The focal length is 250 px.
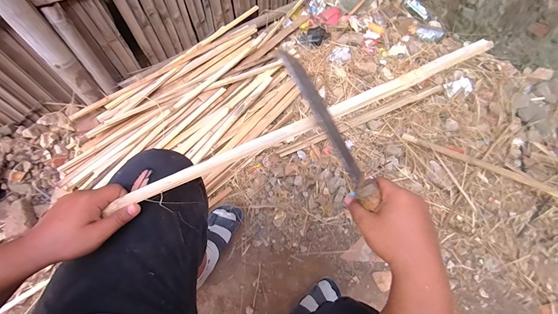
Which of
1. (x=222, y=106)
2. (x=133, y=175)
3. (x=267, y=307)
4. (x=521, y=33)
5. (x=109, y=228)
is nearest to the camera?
(x=109, y=228)

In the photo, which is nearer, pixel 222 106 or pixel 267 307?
pixel 267 307

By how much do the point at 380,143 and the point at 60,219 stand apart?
906 mm

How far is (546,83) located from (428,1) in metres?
0.636

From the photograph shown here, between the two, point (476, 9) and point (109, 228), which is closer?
point (109, 228)

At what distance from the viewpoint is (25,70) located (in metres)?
0.815

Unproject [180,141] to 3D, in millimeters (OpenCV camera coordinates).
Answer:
(-344, -53, 886)

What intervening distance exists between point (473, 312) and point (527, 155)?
0.599 m

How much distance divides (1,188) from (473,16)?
1.907m

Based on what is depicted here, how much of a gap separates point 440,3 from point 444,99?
0.571 m

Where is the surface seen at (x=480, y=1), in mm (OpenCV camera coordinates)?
(885, -684, 1114)

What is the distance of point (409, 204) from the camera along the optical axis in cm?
30.0

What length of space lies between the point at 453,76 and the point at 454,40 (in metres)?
0.254

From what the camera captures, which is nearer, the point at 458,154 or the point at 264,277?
the point at 264,277

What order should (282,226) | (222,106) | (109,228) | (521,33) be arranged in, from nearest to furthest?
(109,228) < (282,226) < (222,106) < (521,33)

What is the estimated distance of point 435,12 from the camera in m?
1.272

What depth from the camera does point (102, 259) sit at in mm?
378

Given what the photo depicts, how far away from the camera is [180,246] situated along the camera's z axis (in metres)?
0.425

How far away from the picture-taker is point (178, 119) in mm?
919

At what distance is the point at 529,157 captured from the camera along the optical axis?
0.917 meters

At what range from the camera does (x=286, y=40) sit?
118.9 centimetres

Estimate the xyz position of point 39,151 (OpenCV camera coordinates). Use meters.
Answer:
(-0.815, -0.019, 0.863)

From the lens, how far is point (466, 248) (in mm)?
797
